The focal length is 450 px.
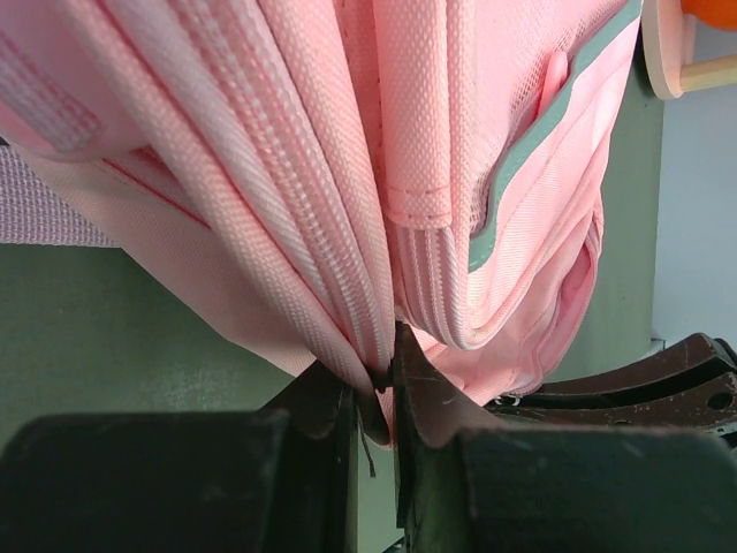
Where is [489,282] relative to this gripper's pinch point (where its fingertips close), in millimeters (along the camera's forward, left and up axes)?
(13, -41, 17)

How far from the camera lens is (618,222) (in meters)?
0.488

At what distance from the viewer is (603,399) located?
0.182m

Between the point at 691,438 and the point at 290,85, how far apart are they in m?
0.071

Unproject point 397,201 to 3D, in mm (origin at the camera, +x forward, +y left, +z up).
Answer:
(104, -5, 18)

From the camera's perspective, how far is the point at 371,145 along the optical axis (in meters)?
0.100

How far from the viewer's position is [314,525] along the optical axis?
5.9 centimetres

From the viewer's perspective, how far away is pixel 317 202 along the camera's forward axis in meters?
0.084

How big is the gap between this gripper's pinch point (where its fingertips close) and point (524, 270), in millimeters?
79

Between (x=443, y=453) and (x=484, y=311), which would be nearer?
(x=443, y=453)

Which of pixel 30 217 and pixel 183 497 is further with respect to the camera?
pixel 30 217

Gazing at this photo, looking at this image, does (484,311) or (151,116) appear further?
(484,311)

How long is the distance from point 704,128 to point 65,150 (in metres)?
0.729

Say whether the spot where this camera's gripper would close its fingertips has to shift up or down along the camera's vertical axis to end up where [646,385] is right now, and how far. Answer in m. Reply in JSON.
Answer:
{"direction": "down", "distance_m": 0.024}

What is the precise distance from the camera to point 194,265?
0.123 m

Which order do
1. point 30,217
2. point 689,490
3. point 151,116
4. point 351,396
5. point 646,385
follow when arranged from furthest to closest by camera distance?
1. point 646,385
2. point 30,217
3. point 351,396
4. point 151,116
5. point 689,490

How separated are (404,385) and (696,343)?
15.0 centimetres

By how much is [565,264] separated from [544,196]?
0.215 feet

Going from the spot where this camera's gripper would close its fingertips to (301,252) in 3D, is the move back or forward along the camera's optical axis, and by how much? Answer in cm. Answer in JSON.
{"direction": "back", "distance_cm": 6.2}

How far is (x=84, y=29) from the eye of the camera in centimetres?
6.7

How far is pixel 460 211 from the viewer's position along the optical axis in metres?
0.107

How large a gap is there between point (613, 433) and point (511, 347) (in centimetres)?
20.3

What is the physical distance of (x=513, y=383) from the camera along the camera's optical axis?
21.2 cm

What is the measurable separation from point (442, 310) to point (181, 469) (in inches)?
3.83

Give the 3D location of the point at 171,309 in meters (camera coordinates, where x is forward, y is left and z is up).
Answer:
(0.151, 0.069, -0.011)

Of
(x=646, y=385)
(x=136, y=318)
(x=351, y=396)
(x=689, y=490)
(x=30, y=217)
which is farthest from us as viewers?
(x=646, y=385)

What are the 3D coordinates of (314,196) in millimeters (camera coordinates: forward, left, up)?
(84, 11, 15)
